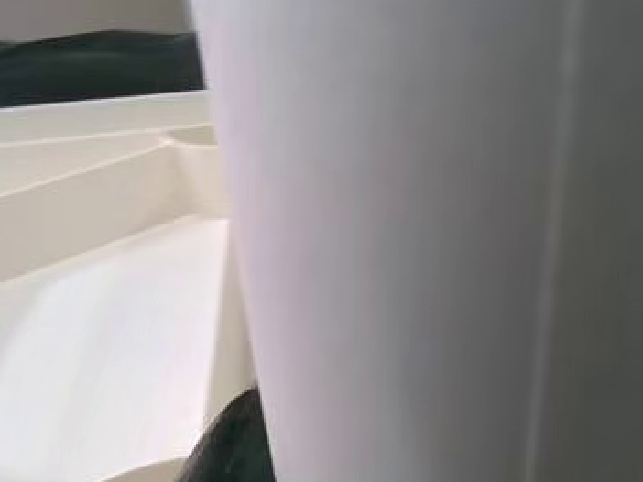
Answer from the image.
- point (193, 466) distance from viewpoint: 0.07 m
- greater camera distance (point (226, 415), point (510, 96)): point (226, 415)
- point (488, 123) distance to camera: 0.04 m
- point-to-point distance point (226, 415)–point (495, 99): 0.04 m
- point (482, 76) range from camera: 0.04 m
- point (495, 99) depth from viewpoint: 0.04 m
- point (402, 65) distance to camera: 0.04 m
